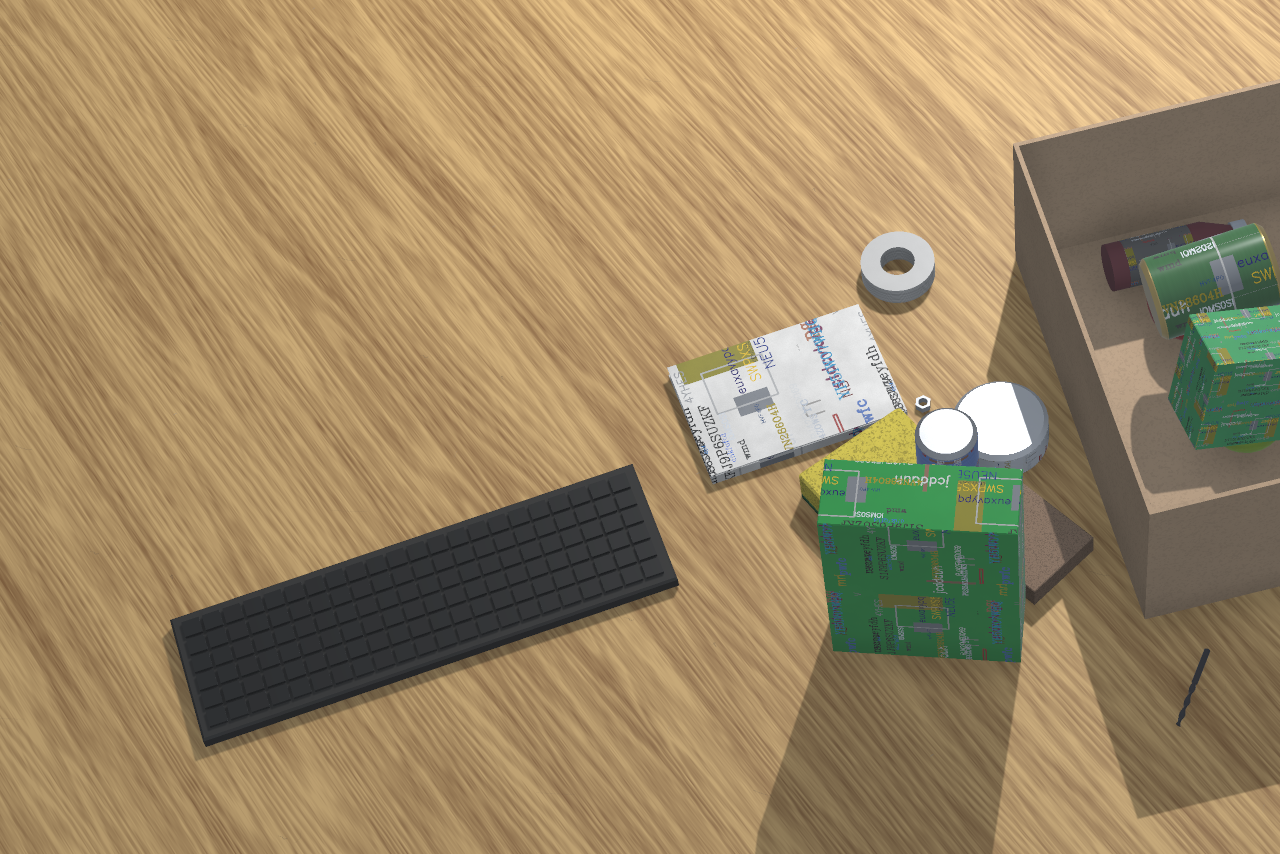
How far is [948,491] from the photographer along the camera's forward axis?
7.983ft

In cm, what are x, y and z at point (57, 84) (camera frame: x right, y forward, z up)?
(-59.0, 306.9, 34.7)

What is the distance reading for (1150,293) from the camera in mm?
2614

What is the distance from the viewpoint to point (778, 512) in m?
2.688

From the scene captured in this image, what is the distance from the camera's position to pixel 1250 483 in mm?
2645

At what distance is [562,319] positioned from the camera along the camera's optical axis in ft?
9.294

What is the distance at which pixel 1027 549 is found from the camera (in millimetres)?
2611

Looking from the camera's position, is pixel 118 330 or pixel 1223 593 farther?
pixel 118 330

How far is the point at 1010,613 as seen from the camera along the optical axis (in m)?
2.509

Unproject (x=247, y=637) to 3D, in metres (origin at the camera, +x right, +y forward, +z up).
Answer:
(-0.345, 2.664, -0.185)

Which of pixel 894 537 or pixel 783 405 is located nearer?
pixel 894 537

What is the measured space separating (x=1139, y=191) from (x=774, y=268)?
0.344 m

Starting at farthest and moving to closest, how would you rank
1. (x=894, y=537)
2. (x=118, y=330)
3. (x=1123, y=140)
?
(x=118, y=330) → (x=1123, y=140) → (x=894, y=537)

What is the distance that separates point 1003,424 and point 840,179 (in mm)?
343

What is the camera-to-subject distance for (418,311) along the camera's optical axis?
2.857m

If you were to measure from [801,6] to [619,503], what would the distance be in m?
0.607

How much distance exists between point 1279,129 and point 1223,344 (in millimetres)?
311
